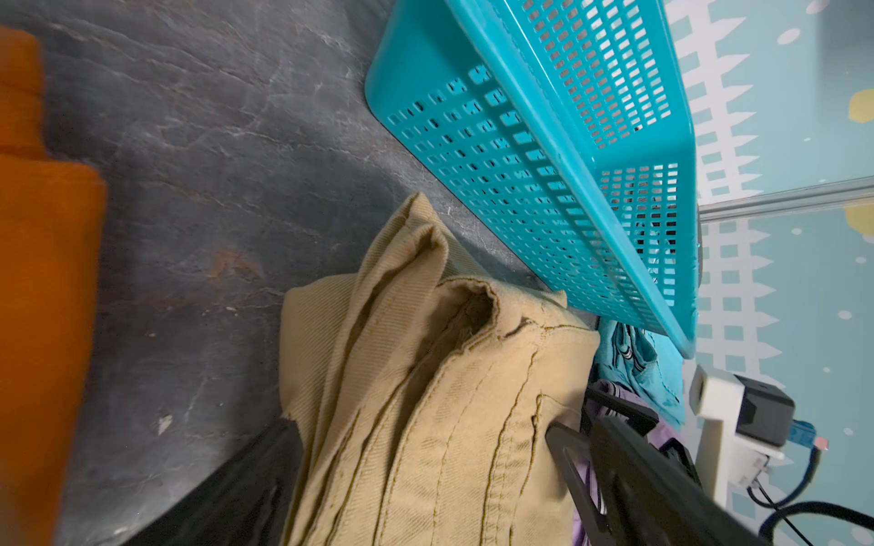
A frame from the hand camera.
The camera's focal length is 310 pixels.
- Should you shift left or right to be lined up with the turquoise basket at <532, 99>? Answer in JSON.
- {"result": "right"}
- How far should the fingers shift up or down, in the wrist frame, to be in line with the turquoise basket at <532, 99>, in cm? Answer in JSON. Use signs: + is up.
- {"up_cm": 9}
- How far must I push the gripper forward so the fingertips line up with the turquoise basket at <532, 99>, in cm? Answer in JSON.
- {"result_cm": 6}
